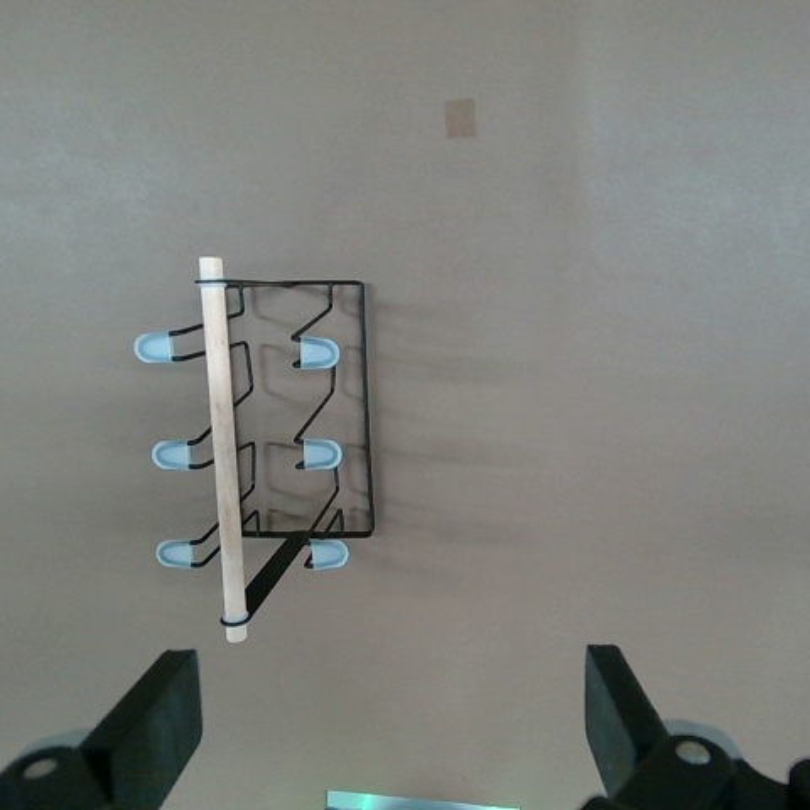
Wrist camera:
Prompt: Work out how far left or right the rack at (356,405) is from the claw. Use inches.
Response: 2.4 inches left.

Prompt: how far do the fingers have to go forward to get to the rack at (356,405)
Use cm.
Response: 41.6 centimetres.

